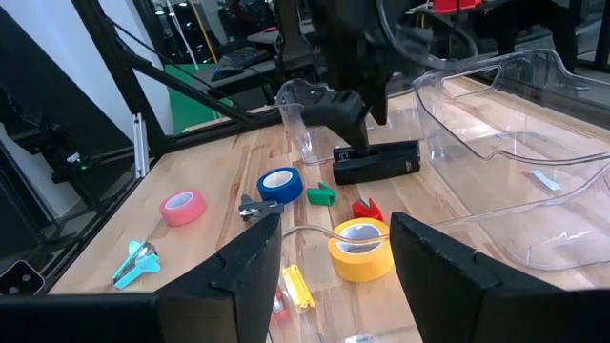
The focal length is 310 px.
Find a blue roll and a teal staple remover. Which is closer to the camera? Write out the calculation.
Blue roll: at (280, 184), depth ≈ 43.4 cm
Teal staple remover: at (140, 263), depth ≈ 35.6 cm
Compare the depths: 35.6 < 43.4
Closer to the camera: teal staple remover
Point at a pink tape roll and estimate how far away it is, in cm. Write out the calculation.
Location: (183, 206)
Opposite edges: (164, 217), (202, 198)
Apparent span = √((202 - 164)² + (217 - 198)²) = 42 px
True span ≈ 5.8 cm
Depth = focal length · true span / apparent span = 310 · 5.8 / 42 = 42.8 cm
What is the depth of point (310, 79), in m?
0.686
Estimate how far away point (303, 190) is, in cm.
43.7
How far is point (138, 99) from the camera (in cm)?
67.2
